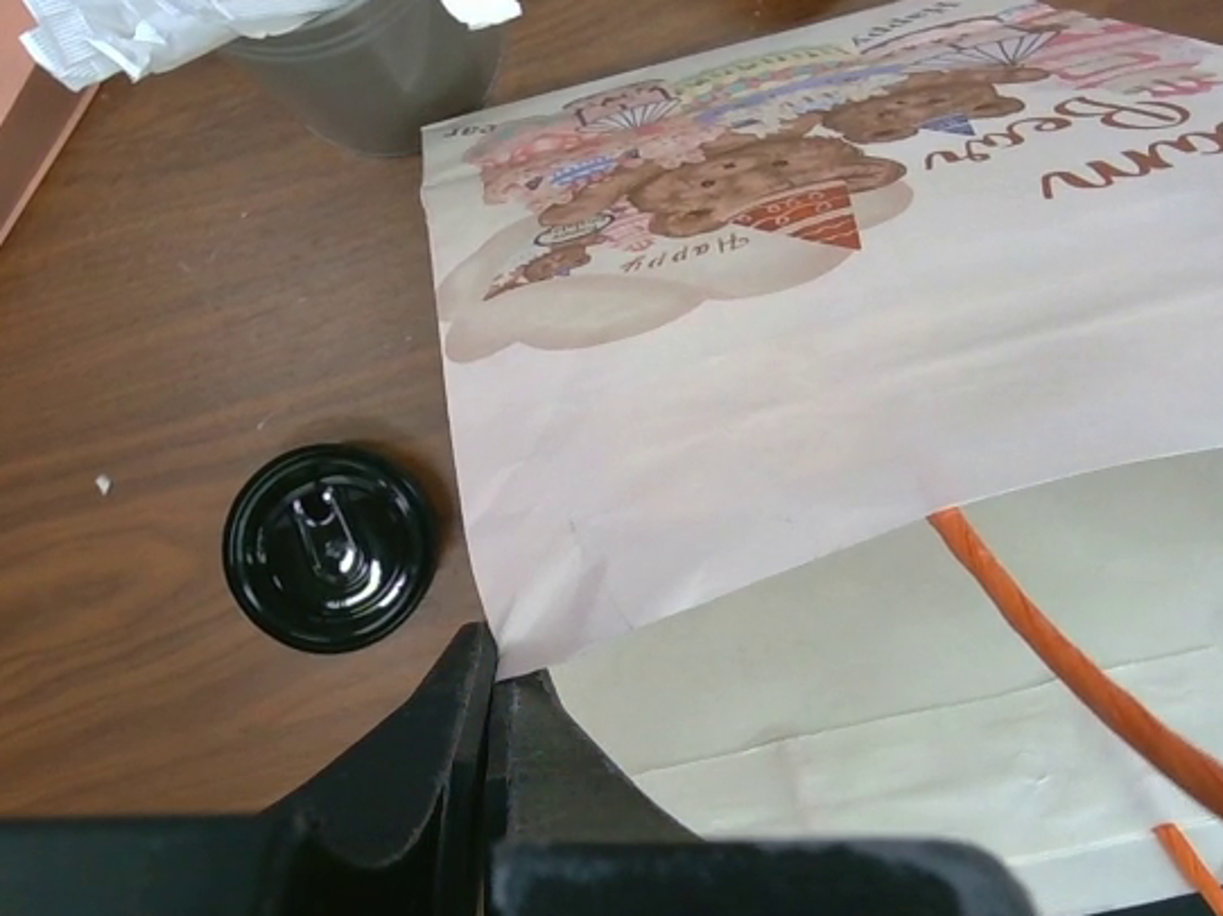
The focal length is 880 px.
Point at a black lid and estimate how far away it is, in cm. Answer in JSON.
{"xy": [331, 539], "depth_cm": 39.1}
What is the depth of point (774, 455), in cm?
14.7
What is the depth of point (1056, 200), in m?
0.186
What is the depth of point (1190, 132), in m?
0.197
